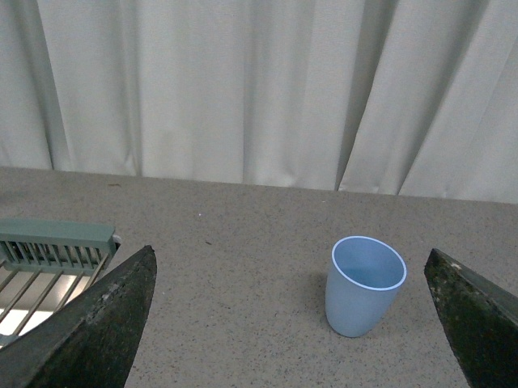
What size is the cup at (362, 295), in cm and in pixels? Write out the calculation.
Physical span ~ 11.6 cm
Endpoints: (356, 336), (373, 238)
Span in the image = sqrt((373 - 356)**2 + (336 - 238)**2) = 99 px
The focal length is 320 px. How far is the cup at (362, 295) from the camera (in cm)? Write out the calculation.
Depth = focal length * physical span / span in the image = 320 * 11.6 / 99 = 37.5 cm
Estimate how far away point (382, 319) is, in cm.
41.2
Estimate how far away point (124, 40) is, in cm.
53.2
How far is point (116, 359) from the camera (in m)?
0.08
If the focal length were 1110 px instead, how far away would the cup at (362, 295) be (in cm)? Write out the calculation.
Depth = focal length * physical span / span in the image = 1110 * 11.6 / 99 = 130.1 cm
